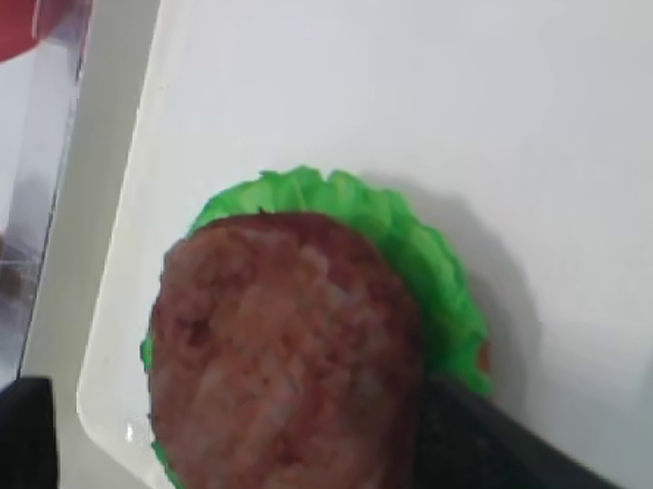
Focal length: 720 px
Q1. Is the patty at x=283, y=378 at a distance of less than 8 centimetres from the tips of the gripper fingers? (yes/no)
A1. Yes.

